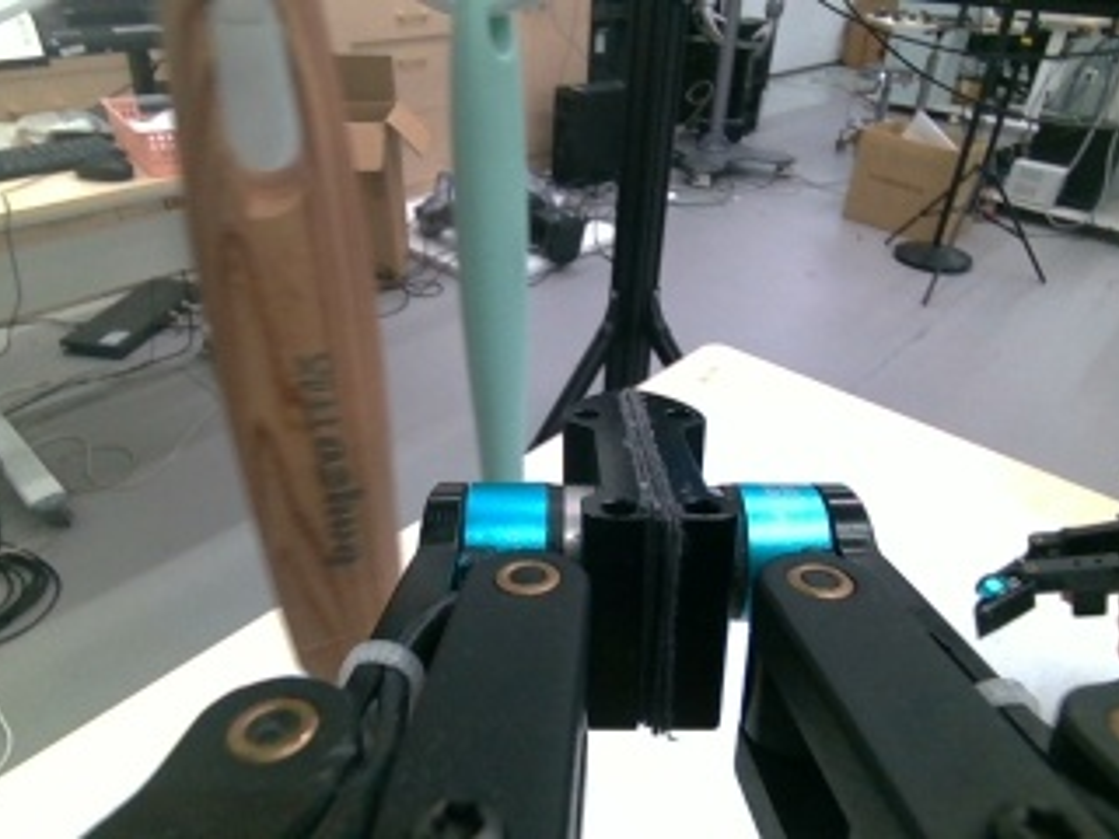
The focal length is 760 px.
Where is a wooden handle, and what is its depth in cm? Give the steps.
Location: (278, 218)
Opposite edges: (218, 345), (376, 316)
Apparent span = sqrt((376 - 218)^2 + (345 - 316)^2) = 161 px
Physical span: about 2.1 cm
Distance from the camera = focal length * physical span / apparent span = 760 * 2.1 / 161 = 9.9 cm
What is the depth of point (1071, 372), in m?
2.143
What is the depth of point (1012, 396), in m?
2.029
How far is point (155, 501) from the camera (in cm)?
158.0
